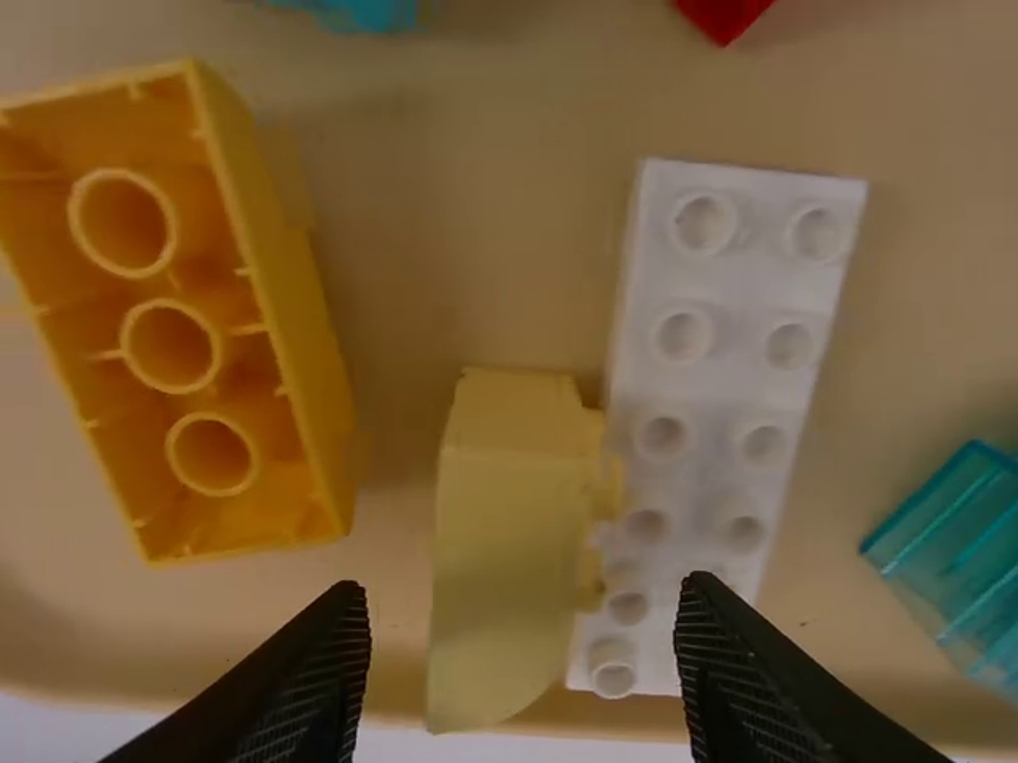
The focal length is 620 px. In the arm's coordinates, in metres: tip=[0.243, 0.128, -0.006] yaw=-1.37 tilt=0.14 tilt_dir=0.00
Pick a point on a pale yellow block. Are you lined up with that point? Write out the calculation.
Pale yellow block: at (506, 541)
Spot straight below the gripper: (525, 612)
Offset right in the picture ≈ -0.002 m
Offset up in the picture ≈ 0.016 m
Picture right, in the arm's axes = (cos(yaw), sin(yaw)) = (cos(-1.37), sin(-1.37)) = (0.199, -0.980)
Picture up, in the arm's axes = (-sin(yaw), cos(yaw)) = (0.980, 0.199)
Move = offset right · picture right + offset up · picture up = -0.002 · (0.199, -0.980) + 0.016 · (0.980, 0.199) = (0.015, 0.005) m
New position = tip + move = (0.243, 0.128) + (0.015, 0.005) = (0.258, 0.133) m
Length of the move = √(0.015² + 0.005²) = 0.016 m
Lined up (within 0.02 m)? 0.016 < 0.02, so yes
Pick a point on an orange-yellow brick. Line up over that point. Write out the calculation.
Orange-yellow brick: at (303, 342)
Spot straight below the gripper: (525, 612)
Offset right in the picture ≈ -0.032 m
Offset up in the picture ≈ 0.040 m
Picture right, in the arm's axes = (cos(yaw), sin(yaw)) = (cos(-1.37), sin(-1.37)) = (0.199, -0.980)
Picture up, in the arm's axes = (-sin(yaw), cos(yaw)) = (0.980, 0.199)
Move = offset right · picture right + offset up · picture up = -0.032 · (0.199, -0.980) + 0.040 · (0.980, 0.199) = (0.033, 0.039) m
New position = tip + move = (0.243, 0.128) + (0.033, 0.039) = (0.276, 0.167) m
Length of the move = √(0.033² + 0.039²) = 0.051 m
Lined up to begin with (within 0.02 m)? 0.051 ≥ 0.02, so no
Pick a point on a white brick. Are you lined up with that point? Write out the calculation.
White brick: at (724, 320)
Spot straight below the gripper: (525, 612)
Offset right in the picture ≈ 0.034 m
Offset up in the picture ≈ 0.041 m
Picture right, in the arm's axes = (cos(yaw), sin(yaw)) = (cos(-1.37), sin(-1.37)) = (0.199, -0.980)
Picture up, in the arm's axes = (-sin(yaw), cos(yaw)) = (0.980, 0.199)
Move = offset right · picture right + offset up · picture up = 0.034 · (0.199, -0.980) + 0.041 · (0.980, 0.199) = (0.047, -0.025) m
New position = tip + move = (0.243, 0.128) + (0.047, -0.025) = (0.290, 0.103) m
Length of the move = √(0.047² + (-0.025)²) = 0.053 m
Lined up (within 0.02 m)? 0.053 ≥ 0.02, so no
